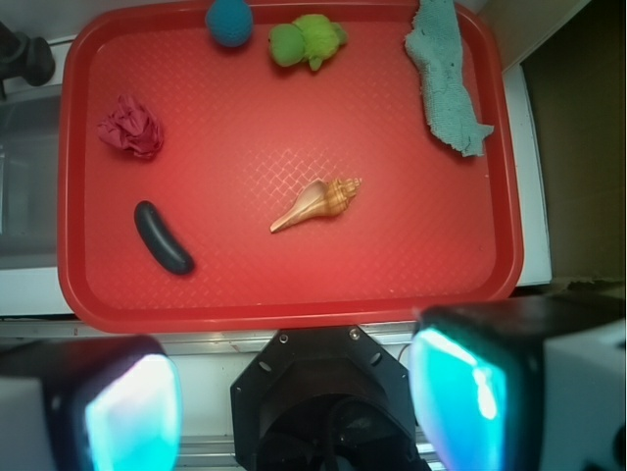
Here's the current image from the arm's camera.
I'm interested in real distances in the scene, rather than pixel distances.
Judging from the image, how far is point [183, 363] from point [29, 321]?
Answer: 0.152 metres.
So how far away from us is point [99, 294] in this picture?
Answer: 0.280 metres.
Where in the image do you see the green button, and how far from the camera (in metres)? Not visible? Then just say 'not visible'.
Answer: not visible
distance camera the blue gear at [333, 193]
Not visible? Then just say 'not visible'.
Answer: not visible
